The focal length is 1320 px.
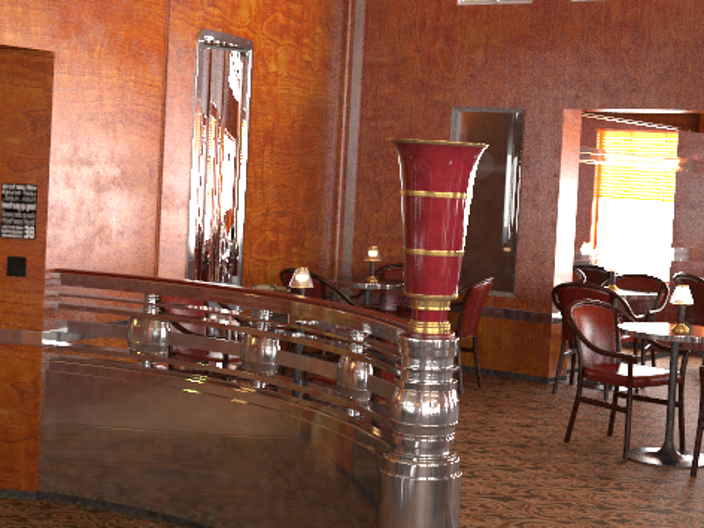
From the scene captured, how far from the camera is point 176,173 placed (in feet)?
27.6

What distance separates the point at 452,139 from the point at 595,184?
122cm

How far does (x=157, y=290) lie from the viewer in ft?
23.4

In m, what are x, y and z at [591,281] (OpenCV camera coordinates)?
(1.92, 0.14, 10.52)

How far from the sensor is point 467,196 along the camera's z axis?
515 centimetres

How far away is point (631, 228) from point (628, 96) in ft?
6.42

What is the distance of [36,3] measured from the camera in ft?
23.4

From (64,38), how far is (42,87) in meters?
0.30

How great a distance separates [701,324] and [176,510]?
542 centimetres

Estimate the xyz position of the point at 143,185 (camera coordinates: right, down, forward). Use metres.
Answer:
(-1.26, -0.48, 8.17)

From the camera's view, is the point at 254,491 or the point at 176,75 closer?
the point at 254,491

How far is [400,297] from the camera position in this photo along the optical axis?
33.6 ft

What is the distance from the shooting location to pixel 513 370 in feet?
32.8

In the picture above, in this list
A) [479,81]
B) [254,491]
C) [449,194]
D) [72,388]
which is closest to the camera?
[449,194]

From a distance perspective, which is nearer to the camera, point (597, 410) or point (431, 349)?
point (431, 349)

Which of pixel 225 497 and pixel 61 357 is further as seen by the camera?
pixel 61 357

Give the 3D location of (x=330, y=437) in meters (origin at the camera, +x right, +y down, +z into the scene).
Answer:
(-0.10, 0.79, 6.05)

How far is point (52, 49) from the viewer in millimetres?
7250

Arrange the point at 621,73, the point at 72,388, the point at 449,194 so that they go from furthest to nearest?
1. the point at 621,73
2. the point at 72,388
3. the point at 449,194

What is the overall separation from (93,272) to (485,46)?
4048 millimetres

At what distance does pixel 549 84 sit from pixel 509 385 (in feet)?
7.39

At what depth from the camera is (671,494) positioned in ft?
21.0

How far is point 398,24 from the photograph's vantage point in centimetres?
1050
